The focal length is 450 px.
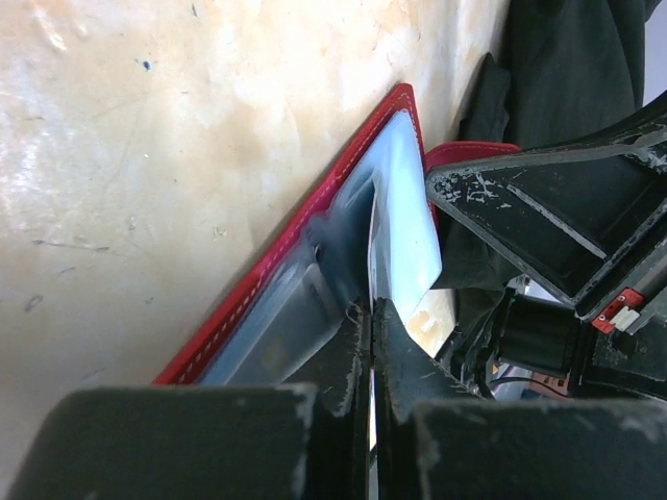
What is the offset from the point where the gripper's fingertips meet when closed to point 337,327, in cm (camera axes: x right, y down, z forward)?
(-1.2, 0.8, 1.2)

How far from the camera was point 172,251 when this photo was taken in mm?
105

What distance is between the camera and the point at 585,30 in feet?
0.839

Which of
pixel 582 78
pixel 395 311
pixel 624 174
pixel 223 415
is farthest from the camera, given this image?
pixel 582 78

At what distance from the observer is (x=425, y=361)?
0.093 metres

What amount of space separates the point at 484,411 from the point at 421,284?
184mm

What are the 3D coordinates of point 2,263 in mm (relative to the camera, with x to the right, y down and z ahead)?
(-54, 2, 78)

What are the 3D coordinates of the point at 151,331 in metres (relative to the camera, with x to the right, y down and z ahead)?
(-0.040, 0.018, 0.104)

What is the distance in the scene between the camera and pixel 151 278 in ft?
0.333

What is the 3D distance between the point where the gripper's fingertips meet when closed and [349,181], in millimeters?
44

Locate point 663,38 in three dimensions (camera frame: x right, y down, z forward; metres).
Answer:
(0.369, -0.238, 0.468)

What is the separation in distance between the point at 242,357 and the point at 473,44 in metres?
0.203

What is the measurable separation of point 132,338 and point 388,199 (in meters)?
0.106

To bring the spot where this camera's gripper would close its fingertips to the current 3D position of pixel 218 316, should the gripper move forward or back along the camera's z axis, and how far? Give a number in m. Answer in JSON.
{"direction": "back", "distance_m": 0.030}

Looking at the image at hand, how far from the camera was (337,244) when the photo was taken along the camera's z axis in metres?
0.153

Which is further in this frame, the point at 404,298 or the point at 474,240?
the point at 474,240

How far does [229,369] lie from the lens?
4.74 inches

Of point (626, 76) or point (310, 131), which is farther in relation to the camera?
point (626, 76)

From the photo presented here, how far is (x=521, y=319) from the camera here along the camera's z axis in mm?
352

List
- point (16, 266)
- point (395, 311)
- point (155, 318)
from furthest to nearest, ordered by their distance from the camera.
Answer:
point (395, 311) → point (155, 318) → point (16, 266)

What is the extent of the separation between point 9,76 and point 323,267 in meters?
0.094

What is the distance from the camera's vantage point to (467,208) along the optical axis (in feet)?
0.612

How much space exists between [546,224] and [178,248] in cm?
14.1

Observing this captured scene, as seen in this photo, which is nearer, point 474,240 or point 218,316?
point 218,316

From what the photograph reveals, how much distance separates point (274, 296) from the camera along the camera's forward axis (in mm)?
131

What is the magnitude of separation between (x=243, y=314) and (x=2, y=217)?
60mm

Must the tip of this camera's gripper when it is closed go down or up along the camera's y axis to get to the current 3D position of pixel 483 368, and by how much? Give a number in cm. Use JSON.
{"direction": "down", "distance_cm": 7.0}
